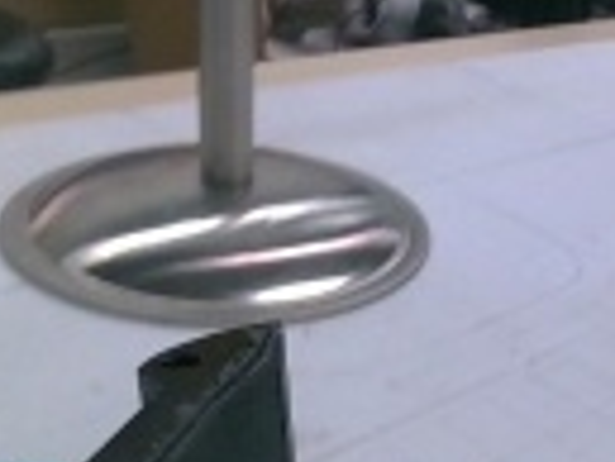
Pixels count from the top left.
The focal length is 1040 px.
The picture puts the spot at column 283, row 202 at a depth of 39.6 cm.
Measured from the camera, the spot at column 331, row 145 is 48.5 cm away.
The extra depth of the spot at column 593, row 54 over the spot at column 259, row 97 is 12.9 cm.
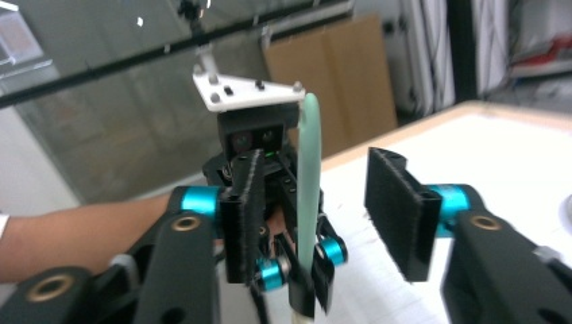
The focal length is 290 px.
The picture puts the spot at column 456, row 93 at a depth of 128.7 cm.
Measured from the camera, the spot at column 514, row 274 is 4.9 cm away.
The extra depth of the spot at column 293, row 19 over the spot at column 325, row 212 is 132.1 cm.
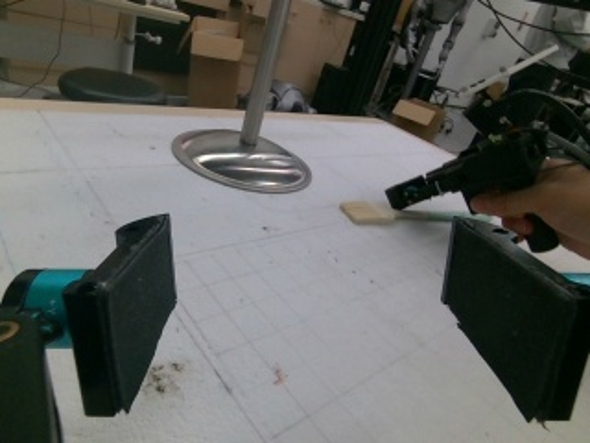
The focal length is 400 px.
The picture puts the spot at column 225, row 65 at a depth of 222.7 cm.
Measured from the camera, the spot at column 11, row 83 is 172.4 cm away.
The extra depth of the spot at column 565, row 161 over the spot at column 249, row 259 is 7.1 cm.
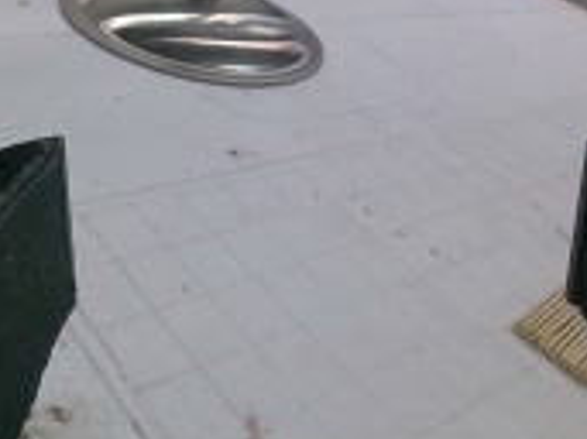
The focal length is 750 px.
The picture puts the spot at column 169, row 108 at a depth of 32.5 cm.
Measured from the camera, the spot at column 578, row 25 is 64.1 cm away.
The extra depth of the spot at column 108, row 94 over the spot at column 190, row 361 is 10.7 cm.
